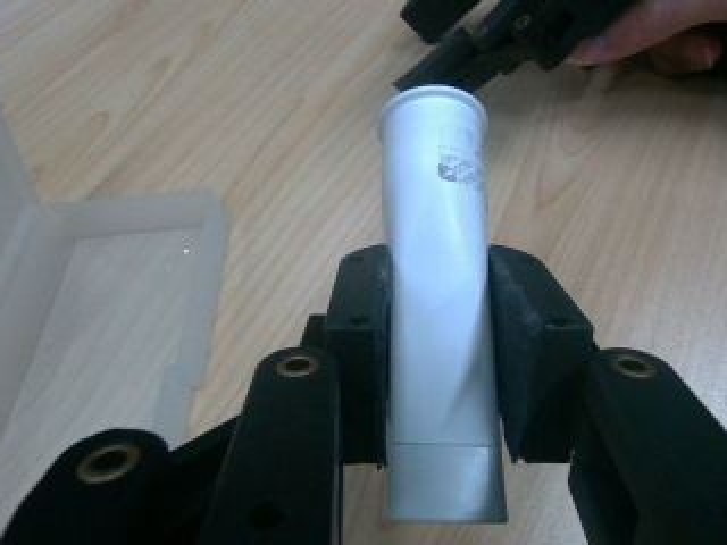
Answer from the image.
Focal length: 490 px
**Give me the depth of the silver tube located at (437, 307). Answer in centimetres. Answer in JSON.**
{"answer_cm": 8.7}

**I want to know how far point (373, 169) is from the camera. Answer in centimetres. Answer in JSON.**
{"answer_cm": 21.5}

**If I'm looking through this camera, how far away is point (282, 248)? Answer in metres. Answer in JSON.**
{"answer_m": 0.199}

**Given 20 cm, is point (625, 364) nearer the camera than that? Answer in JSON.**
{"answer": true}

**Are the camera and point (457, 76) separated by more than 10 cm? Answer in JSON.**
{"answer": true}

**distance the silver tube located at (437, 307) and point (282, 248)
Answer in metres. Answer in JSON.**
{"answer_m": 0.122}

